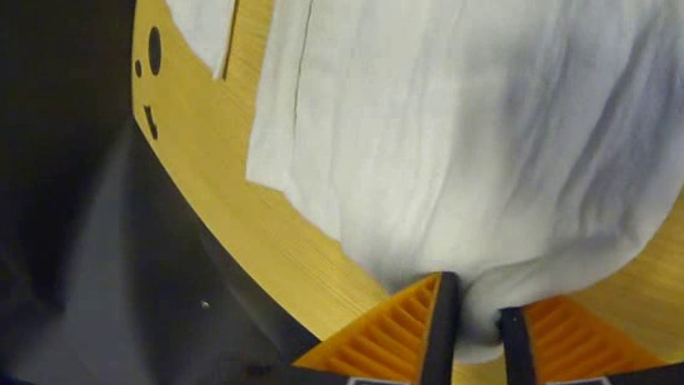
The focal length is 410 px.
Between the spot at pixel (266, 105) and the spot at pixel (625, 143), the greater distance from the camera belongs to the spot at pixel (266, 105).
Measured from the camera, the farther of the spot at pixel (514, 213) and the spot at pixel (632, 43) is the spot at pixel (514, 213).
The straight-line distance between the spot at pixel (632, 43) and the spot at pixel (625, 143) is 30 millimeters.
Looking at the spot at pixel (548, 32) and the spot at pixel (434, 51), the one further back is the spot at pixel (434, 51).
The spot at pixel (634, 125) and the spot at pixel (266, 105) sit about 184 millimeters from each other.
